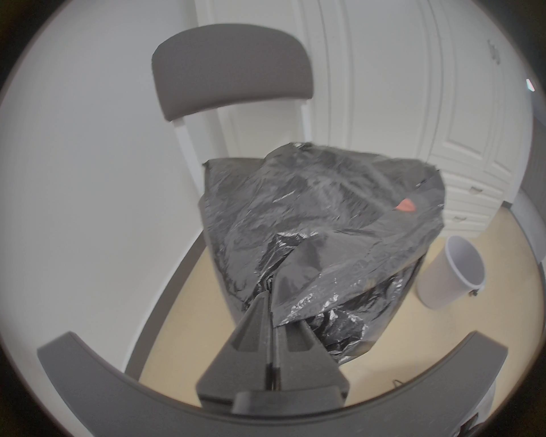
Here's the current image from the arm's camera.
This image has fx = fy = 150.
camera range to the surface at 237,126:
50 cm
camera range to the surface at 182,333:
44 cm
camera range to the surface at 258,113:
45 cm
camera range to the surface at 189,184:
65 cm
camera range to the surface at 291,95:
31 cm
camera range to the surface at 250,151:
56 cm
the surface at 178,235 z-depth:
60 cm
